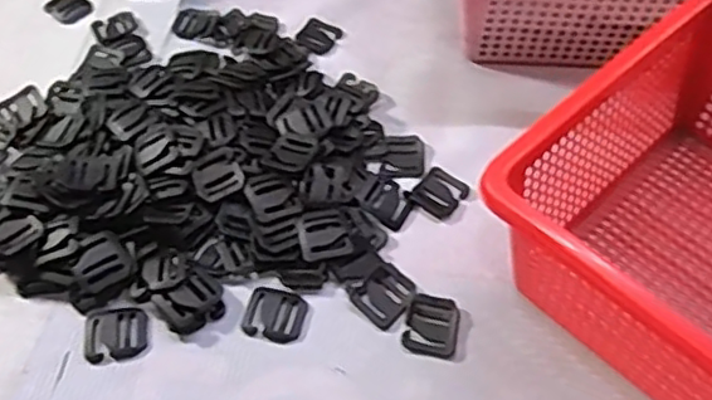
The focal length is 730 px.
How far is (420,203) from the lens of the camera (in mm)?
475

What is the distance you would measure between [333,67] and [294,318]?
0.704ft

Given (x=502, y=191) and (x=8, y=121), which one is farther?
(x=8, y=121)

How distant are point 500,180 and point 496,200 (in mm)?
10

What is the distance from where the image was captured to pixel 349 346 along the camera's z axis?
416mm

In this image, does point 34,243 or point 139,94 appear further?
point 139,94

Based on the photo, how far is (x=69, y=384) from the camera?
402 mm

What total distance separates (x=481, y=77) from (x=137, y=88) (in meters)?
0.254

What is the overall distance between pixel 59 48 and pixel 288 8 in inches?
7.14

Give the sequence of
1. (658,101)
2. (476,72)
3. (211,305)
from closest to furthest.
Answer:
1. (211,305)
2. (658,101)
3. (476,72)

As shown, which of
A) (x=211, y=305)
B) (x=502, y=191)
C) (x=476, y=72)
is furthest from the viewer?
(x=476, y=72)

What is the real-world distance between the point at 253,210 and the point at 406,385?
139mm

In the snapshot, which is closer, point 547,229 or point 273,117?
point 547,229

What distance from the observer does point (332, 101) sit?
0.504 metres

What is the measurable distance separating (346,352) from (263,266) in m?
0.074

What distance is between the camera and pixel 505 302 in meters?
0.435

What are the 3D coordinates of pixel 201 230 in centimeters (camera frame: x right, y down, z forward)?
(-9.5, 1.9, 45.2)

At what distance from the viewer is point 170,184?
1.502ft

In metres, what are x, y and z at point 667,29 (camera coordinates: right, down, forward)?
(0.186, -0.102, 0.433)

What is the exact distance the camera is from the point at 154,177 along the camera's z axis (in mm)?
459

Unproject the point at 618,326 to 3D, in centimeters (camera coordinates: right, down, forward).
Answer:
(13.1, 6.3, 36.8)

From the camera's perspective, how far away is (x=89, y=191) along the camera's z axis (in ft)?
1.485

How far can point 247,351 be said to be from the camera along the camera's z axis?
1.364 ft
